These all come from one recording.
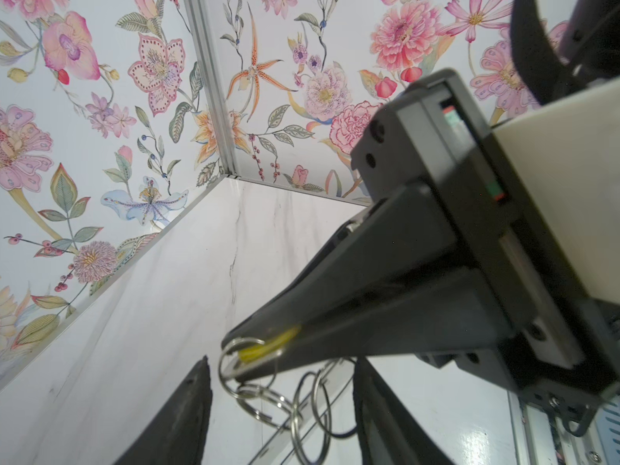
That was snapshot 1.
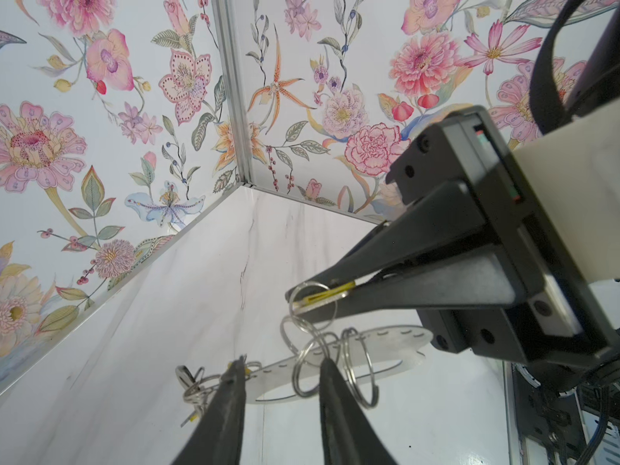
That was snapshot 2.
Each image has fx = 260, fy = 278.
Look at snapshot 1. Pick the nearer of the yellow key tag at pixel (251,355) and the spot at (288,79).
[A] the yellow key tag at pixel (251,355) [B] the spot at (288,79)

[A]

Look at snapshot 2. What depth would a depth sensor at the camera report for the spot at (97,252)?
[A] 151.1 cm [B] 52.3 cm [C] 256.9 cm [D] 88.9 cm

[B]

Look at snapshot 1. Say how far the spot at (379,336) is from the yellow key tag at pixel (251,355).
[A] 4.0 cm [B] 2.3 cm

[A]

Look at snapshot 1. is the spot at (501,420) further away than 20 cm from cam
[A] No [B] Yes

[B]

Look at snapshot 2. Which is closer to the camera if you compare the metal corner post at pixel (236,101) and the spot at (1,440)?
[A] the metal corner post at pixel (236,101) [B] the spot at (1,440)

[B]

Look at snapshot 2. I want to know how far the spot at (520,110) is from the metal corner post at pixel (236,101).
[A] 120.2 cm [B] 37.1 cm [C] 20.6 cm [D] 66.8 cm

[D]

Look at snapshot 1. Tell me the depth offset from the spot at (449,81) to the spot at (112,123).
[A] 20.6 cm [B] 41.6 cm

[B]

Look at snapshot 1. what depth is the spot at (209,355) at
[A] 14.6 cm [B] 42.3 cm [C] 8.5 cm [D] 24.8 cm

[B]

